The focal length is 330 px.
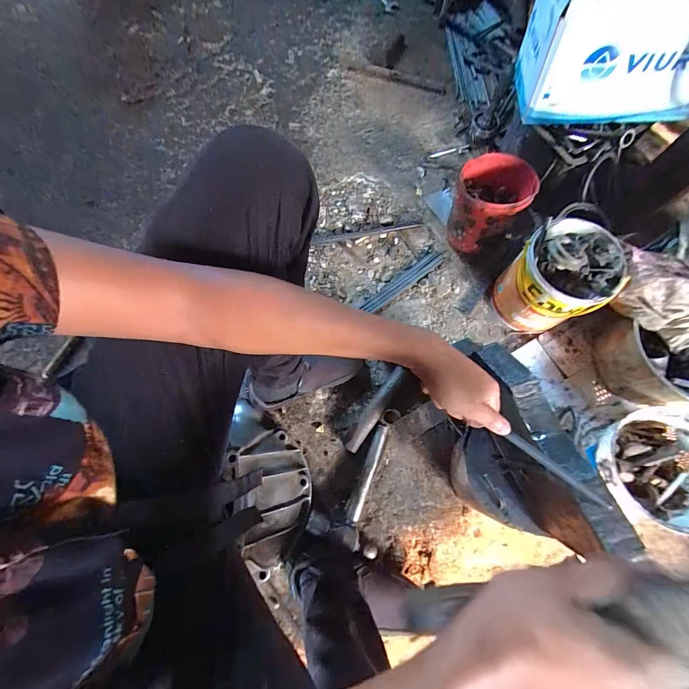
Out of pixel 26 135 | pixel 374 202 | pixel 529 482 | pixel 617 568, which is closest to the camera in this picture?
pixel 617 568

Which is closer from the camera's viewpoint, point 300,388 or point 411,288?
point 300,388

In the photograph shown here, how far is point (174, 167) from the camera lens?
91.5 cm

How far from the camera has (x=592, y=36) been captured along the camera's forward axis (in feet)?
1.86

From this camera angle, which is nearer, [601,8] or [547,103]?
[601,8]

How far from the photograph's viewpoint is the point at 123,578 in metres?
0.26

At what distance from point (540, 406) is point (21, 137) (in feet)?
5.35

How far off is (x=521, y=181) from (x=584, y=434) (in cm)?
57.2

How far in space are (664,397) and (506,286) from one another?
0.36 meters

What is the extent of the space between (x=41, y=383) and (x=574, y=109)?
971mm

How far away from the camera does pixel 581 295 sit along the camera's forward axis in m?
0.59

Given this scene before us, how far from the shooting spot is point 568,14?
0.55 metres

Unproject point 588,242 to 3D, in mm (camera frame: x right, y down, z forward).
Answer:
(449, -187, 599)

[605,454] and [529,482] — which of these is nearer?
[529,482]

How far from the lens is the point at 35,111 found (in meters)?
1.03

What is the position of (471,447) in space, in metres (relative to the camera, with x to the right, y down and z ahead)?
(0.211, 0.171, 0.540)

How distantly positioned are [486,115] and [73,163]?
1.22 metres

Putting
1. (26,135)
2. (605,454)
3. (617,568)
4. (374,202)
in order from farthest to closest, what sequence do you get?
(26,135), (374,202), (605,454), (617,568)

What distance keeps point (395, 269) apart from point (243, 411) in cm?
49.3

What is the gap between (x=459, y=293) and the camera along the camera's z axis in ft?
2.62

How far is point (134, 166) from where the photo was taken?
917mm

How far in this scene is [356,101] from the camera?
0.94 metres

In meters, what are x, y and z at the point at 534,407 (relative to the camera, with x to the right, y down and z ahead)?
(0.223, 0.074, 0.383)
